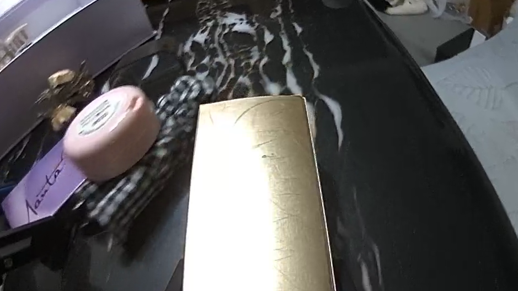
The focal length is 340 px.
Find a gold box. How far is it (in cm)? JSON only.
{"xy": [257, 268], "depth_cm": 9.6}
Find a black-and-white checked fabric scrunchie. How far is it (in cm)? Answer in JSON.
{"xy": [117, 201], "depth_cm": 14.6}
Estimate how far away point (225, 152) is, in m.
0.121
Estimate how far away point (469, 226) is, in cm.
12.9
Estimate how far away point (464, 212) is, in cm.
13.3
